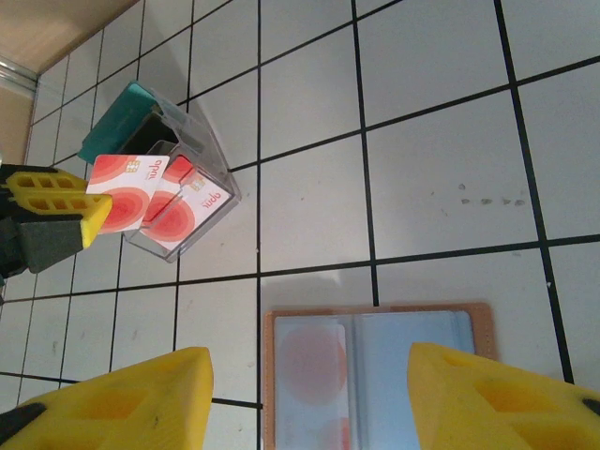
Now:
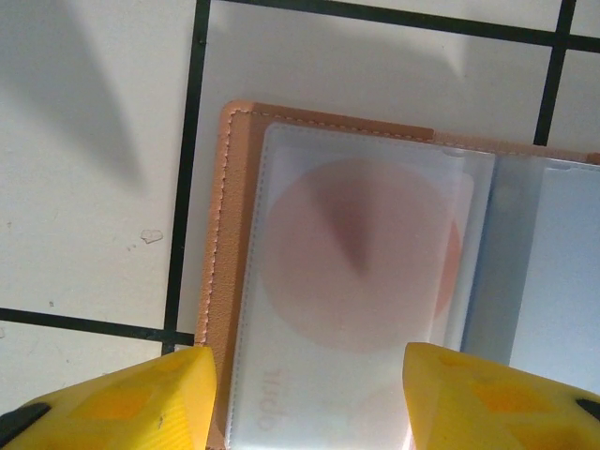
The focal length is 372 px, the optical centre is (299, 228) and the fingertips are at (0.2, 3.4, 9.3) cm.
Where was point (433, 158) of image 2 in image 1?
[327, 320]
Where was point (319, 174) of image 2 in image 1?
[292, 333]
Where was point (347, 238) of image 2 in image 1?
[304, 357]
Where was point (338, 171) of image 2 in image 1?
[298, 331]
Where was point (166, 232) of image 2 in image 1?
[255, 362]
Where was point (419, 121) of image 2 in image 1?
[326, 306]
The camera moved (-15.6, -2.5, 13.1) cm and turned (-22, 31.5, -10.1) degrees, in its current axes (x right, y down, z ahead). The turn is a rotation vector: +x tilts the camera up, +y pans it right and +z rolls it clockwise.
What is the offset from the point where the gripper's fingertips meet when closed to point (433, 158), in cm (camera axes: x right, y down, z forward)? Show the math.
Match in image 1: (327, 320)
Lens distortion: small
Corrected for the turn = (327, 320) rotated by (22, -31.5, 10.1) degrees = (102, 158)
Shift in x = 102 − 433 = -331 px
Pixels from centre = 102 − 299 = -197 px
Depth = (focal length × move right − pixels from centre × move ahead) ÷ shift = (372 × (-15.6) − (-197) × 13.1) ÷ (-331) = (-5803.2 − (-2580.7)) ÷ (-331) = -3222.5 ÷ (-331) = 9.7 cm
Right of the camera = (x − centre x) × depth ÷ focal length = (433 − 299) × 9.7 ÷ 372 = 3.5 cm
Down from the camera = (y − centre y) × depth ÷ focal length = (158 − 228) × 9.7 ÷ 372 = -1.8 cm
Offset = (right, down, depth) − fingertips = (3.5, -1.8, 9.7) − (0.2, 3.4, 9.3) = (3.3, -5.2, 0.4) cm
If I closed now, would that point be between the fingertips? no
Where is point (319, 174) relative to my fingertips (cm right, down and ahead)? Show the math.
Match in image 1: (292, 333)
Lens distortion: small
Corrected for the turn = (292, 333) rotated by (22, -31.5, 10.1) degrees = (55, 166)
Shift in x = 55 − 319 = -264 px
Pixels from centre = 55 − 299 = -244 px
Depth = (focal length × move right − pixels from centre × move ahead) ÷ shift = (372 × (-15.6) − (-244) × 13.1) ÷ (-264) = (-5803.2 − (-3196.4)) ÷ (-264) = -2606.8 ÷ (-264) = 9.9 cm
Right of the camera = (x − centre x) × depth ÷ focal length = (319 − 299) × 9.9 ÷ 372 = 0.5 cm
Down from the camera = (y − centre y) × depth ÷ focal length = (174 − 228) × 9.9 ÷ 372 = -1.4 cm
Offset = (right, down, depth) − fingertips = (0.5, -1.4, 9.9) − (0.2, 3.4, 9.3) = (0.3, -4.8, 0.6) cm
If I closed now, would that point be between the fingertips? no
